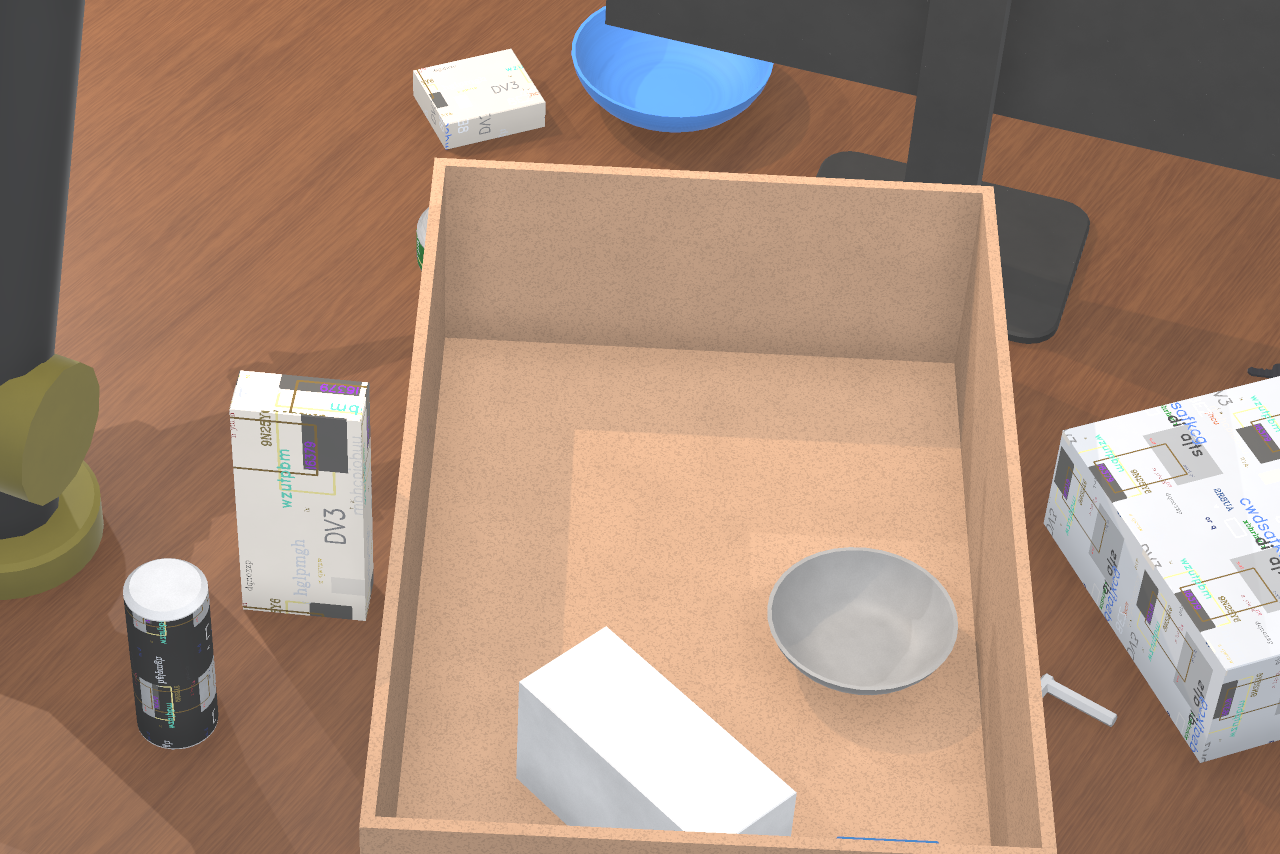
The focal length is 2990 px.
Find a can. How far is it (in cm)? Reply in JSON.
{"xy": [171, 652], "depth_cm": 188.6}
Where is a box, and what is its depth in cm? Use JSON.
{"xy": [303, 494], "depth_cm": 196.2}
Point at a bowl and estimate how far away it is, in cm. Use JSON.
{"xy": [663, 78], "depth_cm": 248.1}
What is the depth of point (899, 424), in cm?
220.3
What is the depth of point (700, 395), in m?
2.215
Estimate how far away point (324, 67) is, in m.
2.476
